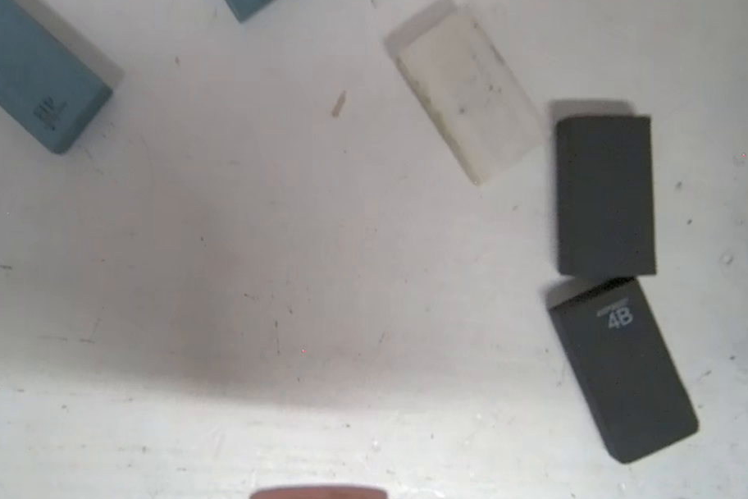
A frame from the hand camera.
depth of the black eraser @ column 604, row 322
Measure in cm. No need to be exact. 16
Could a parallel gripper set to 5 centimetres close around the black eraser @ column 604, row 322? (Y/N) Y
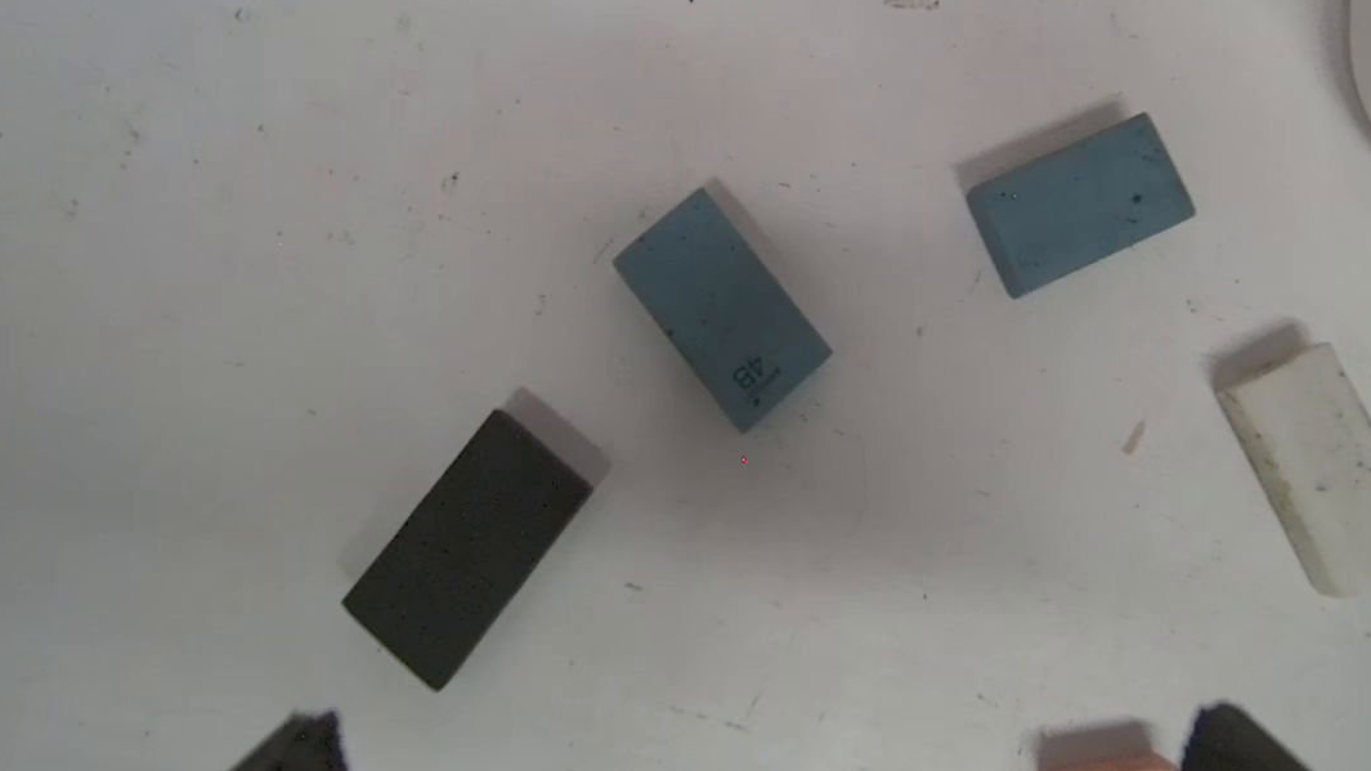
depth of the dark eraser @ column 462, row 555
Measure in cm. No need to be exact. 17
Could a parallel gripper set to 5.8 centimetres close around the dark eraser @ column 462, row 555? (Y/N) Y
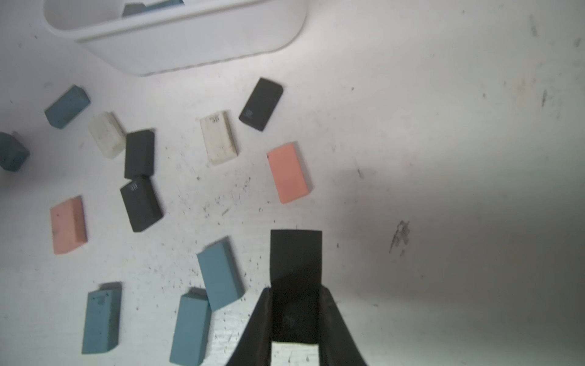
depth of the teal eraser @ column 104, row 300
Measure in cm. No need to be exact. 18
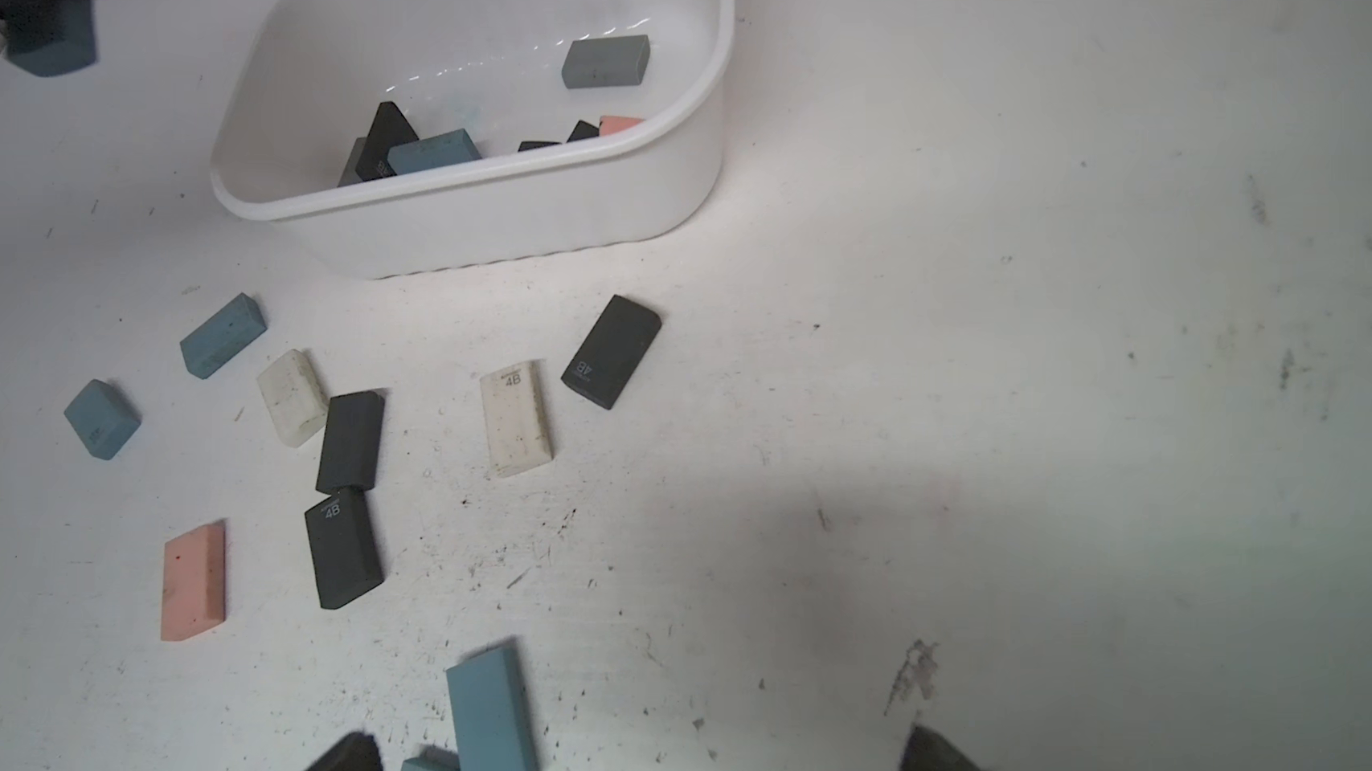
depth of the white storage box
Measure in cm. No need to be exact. 32
